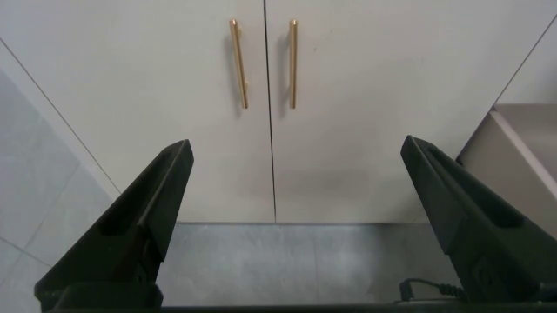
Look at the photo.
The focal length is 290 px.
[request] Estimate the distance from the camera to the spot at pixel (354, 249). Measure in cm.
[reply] 84.4 centimeters
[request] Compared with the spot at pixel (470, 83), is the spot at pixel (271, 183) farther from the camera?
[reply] yes
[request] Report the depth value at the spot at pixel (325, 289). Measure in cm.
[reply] 77.2 centimeters
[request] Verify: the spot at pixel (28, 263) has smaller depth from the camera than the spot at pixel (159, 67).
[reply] no
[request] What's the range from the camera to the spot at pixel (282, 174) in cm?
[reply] 61.8 centimeters
